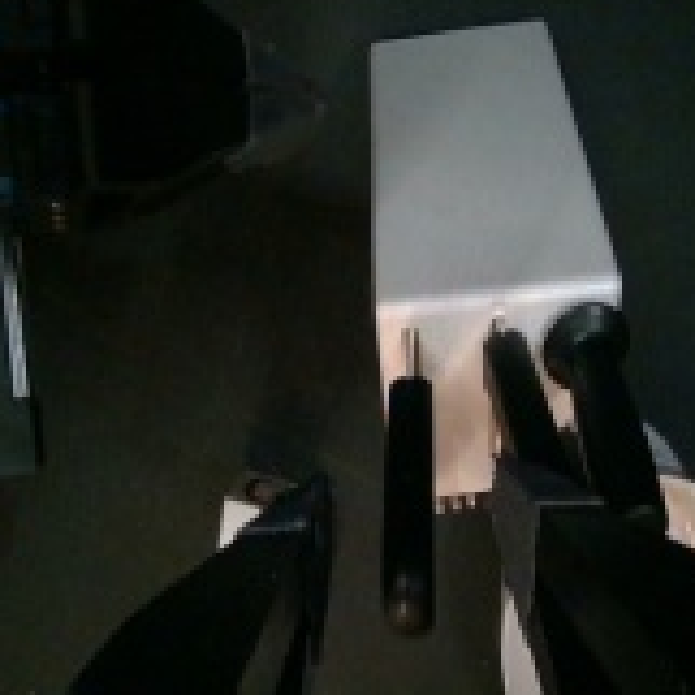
> How far off is the spot at pixel <131, 364> from the spot at pixel <679, 295>?
A: 271 mm B: 182 mm
A
> How far off is the spot at pixel <559, 19> from the spot at pixel <153, 528>?
A: 275 mm B: 885 mm C: 493 mm D: 153 mm
A
> How far off is the spot at pixel <230, 658> from the spot at pixel <304, 403>?
A: 145 mm B: 261 mm
B
> Report the depth value at the spot at pixel <153, 528>.
A: 696 mm B: 184 mm C: 358 mm D: 94 mm
C
> is the spot at pixel <230, 658> further away than 120 mm from cam
A: Yes B: No
B
> Compute the depth of the spot at pixel <559, 19> in camera coordinates.
A: 314 mm B: 612 mm
A
> How far does the camera sit from the spot at pixel <274, 343>?
A: 341 mm B: 571 mm
A
> Compute the depth of the spot at pixel <679, 295> in camera coordinates.
A: 315 mm B: 574 mm
A
